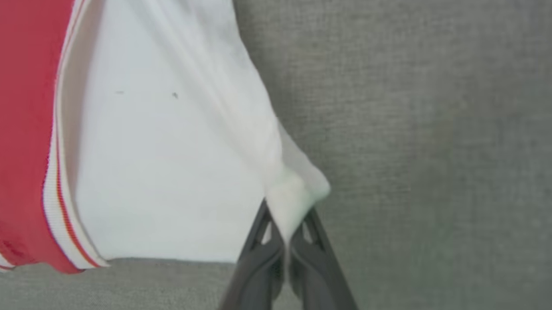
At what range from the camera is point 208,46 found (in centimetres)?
13.1

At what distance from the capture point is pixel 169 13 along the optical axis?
5.54 inches

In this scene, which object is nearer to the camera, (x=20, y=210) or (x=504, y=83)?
(x=504, y=83)

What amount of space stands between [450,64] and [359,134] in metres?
0.04

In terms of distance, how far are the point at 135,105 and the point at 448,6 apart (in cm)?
14.1

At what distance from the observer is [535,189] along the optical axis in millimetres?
122

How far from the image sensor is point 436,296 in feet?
0.42

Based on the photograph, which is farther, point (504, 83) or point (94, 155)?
point (94, 155)

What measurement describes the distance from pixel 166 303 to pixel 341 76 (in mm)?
135

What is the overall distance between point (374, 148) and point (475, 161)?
4.0 cm

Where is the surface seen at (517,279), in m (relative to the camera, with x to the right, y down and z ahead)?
(0.095, 0.049, 0.120)

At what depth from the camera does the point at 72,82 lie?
0.516 feet

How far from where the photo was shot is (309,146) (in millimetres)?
142

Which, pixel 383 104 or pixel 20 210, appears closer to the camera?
pixel 383 104

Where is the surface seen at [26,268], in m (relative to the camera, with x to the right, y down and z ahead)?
(-0.139, 0.063, 0.175)

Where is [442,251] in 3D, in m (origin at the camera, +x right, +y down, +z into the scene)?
(0.068, 0.039, 0.128)

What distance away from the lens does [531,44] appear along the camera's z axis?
127 millimetres

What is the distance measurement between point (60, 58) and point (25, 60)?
0.02 m

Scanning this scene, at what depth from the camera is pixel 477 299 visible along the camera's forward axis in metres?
0.12

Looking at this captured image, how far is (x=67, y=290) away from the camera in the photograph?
16.8cm

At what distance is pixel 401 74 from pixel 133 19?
0.12m
